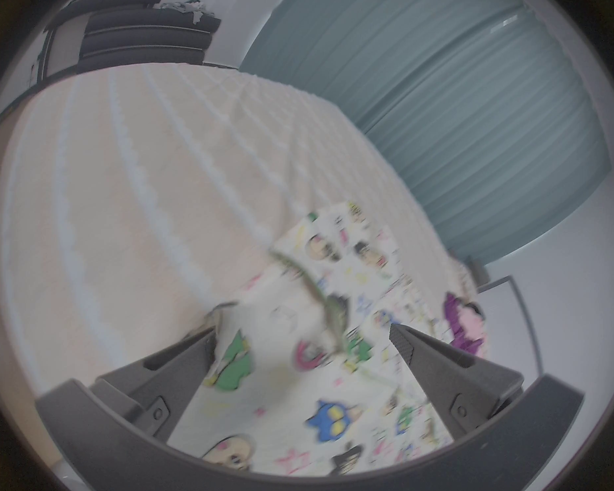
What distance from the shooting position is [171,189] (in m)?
0.132

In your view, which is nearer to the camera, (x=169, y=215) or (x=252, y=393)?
(x=252, y=393)

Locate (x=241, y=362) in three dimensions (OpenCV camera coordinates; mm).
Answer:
(-47, 83, 104)

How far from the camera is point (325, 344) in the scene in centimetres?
15.2

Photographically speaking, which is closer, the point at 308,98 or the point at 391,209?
the point at 391,209

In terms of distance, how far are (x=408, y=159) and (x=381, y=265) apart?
4.481 ft

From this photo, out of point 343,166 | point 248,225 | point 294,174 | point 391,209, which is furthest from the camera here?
point 391,209

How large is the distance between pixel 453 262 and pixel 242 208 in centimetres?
163.8

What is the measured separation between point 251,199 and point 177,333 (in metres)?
0.153

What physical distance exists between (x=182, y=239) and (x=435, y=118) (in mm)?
1650

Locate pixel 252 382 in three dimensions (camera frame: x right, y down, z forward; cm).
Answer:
(-4.0, 10.0, 10.1)

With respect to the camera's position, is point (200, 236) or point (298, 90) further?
point (298, 90)

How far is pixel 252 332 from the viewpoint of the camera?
0.391ft

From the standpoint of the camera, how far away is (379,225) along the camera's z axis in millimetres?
396

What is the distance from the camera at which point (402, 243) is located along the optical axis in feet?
1.471

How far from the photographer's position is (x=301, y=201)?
245 mm

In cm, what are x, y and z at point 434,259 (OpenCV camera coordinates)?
(59.9, 6.6, 68.5)

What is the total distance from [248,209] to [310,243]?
0.082m

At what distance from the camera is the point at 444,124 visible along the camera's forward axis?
896 mm

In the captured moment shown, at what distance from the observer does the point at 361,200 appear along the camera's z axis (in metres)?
0.395

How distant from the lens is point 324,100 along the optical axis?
88.7 centimetres

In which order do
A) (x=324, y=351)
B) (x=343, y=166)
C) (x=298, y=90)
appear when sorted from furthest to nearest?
(x=298, y=90)
(x=343, y=166)
(x=324, y=351)

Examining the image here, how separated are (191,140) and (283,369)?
0.270 meters
